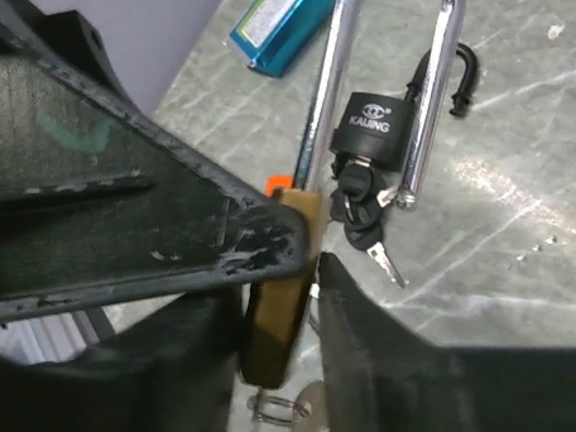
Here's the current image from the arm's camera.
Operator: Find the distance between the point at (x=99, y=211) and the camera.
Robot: The point at (x=99, y=211) sits about 10.4 cm away.
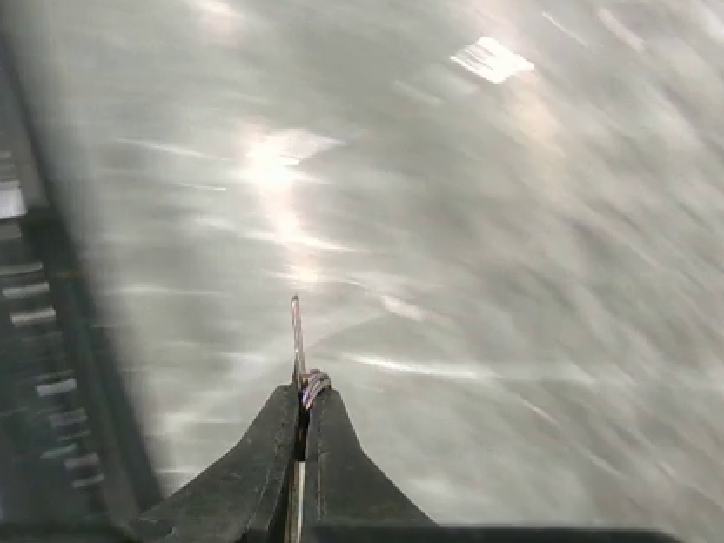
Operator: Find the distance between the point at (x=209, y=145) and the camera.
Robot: The point at (x=209, y=145) sits about 32.4 cm away.
